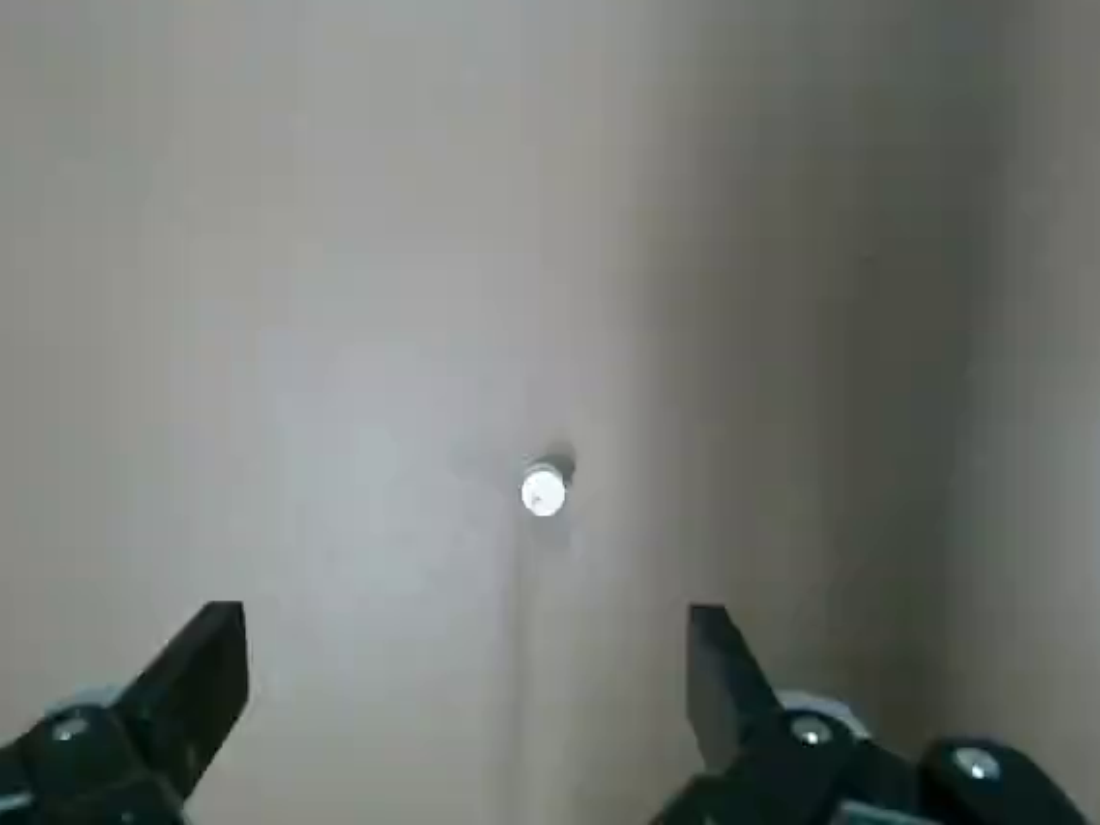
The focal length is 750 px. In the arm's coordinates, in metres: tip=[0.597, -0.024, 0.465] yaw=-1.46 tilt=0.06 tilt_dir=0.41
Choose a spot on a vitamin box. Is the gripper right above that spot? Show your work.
Vitamin box: at (546, 489)
Going straight down, the gripper lands at: (521, 392)
Offset right in the picture ≈ 0.020 m
Offset up in the picture ≈ -0.070 m
Picture right, in the arm's axes = (cos(yaw), sin(yaw)) = (cos(-1.46), sin(-1.46)) = (0.111, -0.994)
Picture up, in the arm's axes = (-sin(yaw), cos(yaw)) = (0.994, 0.111)
Move = offset right · picture right + offset up · picture up = 0.020 · (0.111, -0.994) + (-0.070) · (0.994, 0.111) = (-0.067, -0.028) m
New position = tip + move = (0.597, -0.024) + (-0.067, -0.028) = (0.530, -0.052) m
Length of the move = √((-0.067)² + (-0.028)²) = 0.073 m
Lined up (within 0.02 m)? 0.073 ≥ 0.02, so no
